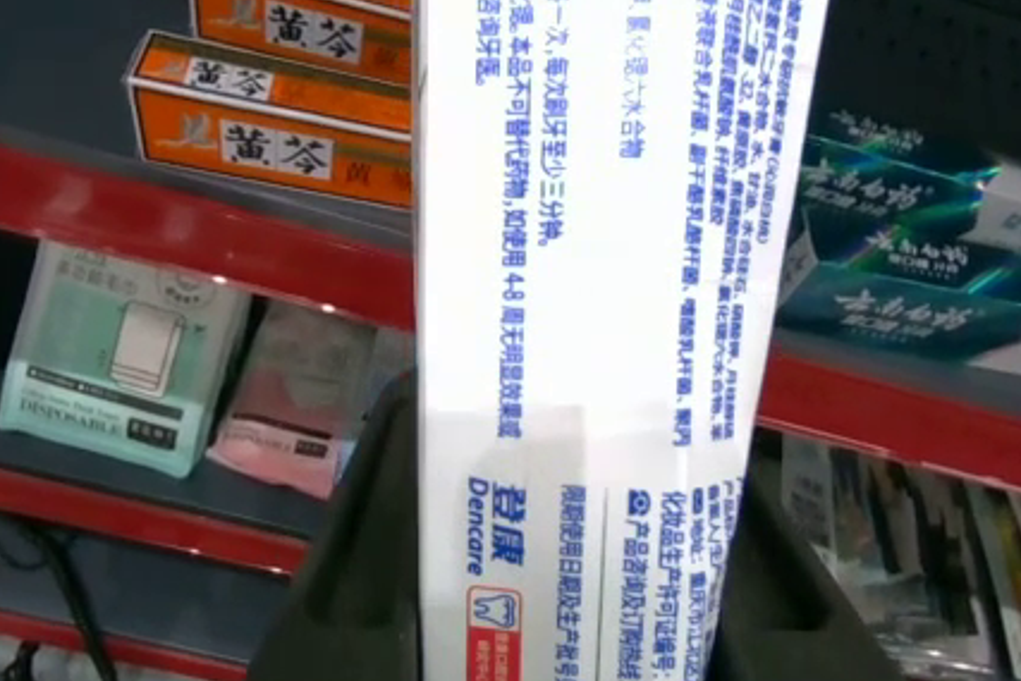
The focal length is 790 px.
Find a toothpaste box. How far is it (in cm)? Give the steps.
Location: (902, 290)
Endpoints: (980, 367), (1004, 250)
Size in pixels = √((1004 - 980)² + (367 - 250)²) = 119 px
True size ≈ 6.1 cm
Distance from the camera = focal length · true size / size in pixels = 790 · 6.1 / 119 = 40.5 cm
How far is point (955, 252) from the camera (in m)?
0.39
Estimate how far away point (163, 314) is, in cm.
69.7
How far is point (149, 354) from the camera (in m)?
0.70
